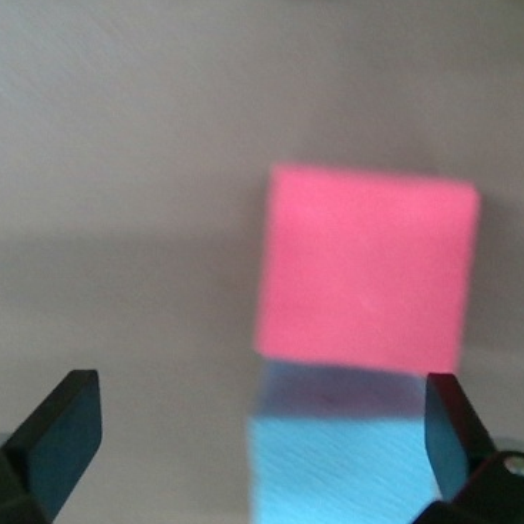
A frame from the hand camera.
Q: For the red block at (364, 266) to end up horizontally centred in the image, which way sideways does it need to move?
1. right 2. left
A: 2
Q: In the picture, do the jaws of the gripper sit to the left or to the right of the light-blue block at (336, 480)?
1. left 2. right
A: 1
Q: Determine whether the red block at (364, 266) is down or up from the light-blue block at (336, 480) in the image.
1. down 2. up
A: 2
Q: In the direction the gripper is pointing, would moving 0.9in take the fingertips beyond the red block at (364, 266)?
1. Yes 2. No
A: 1
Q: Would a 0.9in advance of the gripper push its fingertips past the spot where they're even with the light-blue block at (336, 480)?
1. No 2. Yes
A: 2
